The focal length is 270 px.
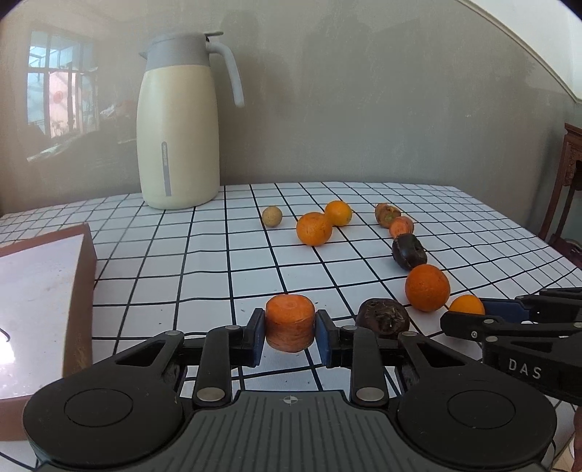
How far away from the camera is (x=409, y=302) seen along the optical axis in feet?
0.703

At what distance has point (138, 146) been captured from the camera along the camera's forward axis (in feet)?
1.104

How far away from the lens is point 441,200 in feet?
1.617

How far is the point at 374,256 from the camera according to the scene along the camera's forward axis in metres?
0.294

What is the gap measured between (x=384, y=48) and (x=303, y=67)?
188mm

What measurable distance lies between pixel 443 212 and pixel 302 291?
34.5 cm

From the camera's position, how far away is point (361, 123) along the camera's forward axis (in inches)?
19.92

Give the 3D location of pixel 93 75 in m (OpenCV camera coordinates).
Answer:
(-0.376, -0.334, 0.332)

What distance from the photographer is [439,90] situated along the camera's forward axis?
49.2 centimetres

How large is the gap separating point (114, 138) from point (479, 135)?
88.1cm

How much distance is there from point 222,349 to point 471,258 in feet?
1.109

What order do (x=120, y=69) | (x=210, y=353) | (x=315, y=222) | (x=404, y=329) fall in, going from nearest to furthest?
1. (x=210, y=353)
2. (x=404, y=329)
3. (x=315, y=222)
4. (x=120, y=69)

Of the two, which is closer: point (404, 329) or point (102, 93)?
point (404, 329)

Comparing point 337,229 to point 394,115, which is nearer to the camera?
point 337,229

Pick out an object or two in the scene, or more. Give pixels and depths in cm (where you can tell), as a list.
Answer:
- table (164, 261): 26.4 cm
- carrot chunk (290, 321): 13.2 cm
- wooden chair (565, 166)
- shallow brown box (36, 291)

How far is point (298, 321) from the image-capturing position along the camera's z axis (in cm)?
13.2

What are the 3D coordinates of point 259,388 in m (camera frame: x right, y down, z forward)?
(-0.019, 0.085, 0.151)

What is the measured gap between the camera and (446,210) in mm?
448
